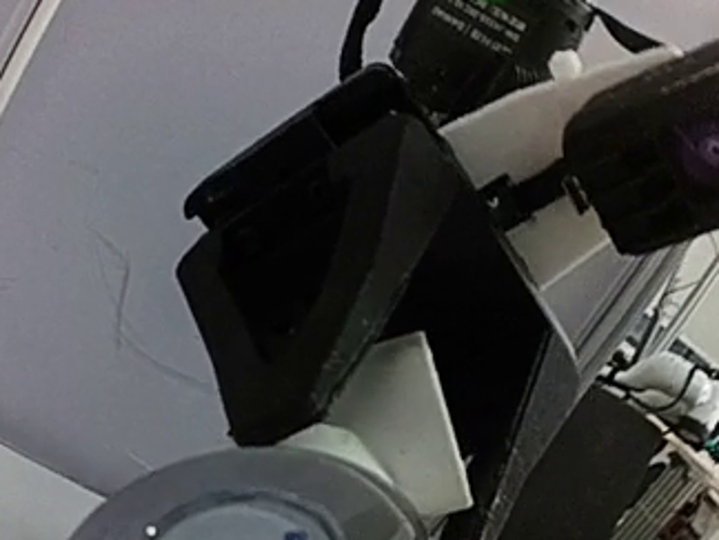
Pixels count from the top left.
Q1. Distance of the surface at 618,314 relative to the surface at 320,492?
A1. Approx. 28.1 in

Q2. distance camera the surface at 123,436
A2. Approx. 28.1 in

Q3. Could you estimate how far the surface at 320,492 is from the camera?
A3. Approx. 2.6 in

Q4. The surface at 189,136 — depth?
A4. Approx. 25.3 in

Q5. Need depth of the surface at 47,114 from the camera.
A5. Approx. 24.3 in

